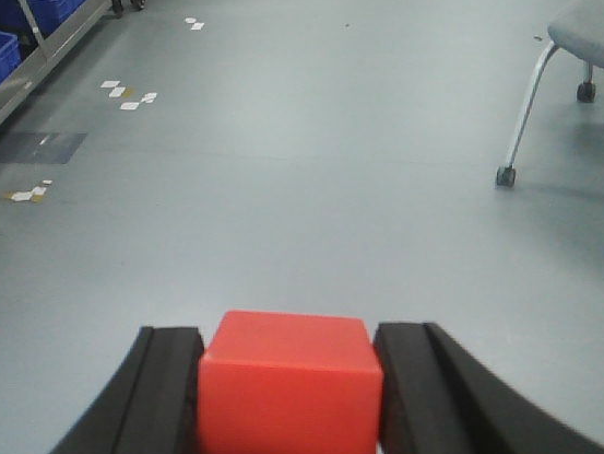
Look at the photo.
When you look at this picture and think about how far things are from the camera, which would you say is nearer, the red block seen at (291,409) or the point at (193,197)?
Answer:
The red block seen at (291,409)
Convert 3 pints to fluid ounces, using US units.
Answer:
Three US pints equal 48 US fluid ounces.
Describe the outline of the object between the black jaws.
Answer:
Roughly octagonal, with angled corners
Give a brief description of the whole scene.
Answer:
A red object sits between two black gripper jaws in the foreground, above a smooth grey floor. Part of a grey chair with metal legs and casters is at the upper right, and blue containers by a metal frame are at the upper left. Small white and tan patches are scattered on the left side of the floor.
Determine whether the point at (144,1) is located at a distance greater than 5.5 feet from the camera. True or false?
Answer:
True
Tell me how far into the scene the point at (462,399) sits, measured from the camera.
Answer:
0.3 feet
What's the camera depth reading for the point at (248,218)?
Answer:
4.9 feet
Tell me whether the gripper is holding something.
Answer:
Yes, the gripper is holding an object between its jaws.
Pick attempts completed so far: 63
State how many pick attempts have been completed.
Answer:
63 pick attempts
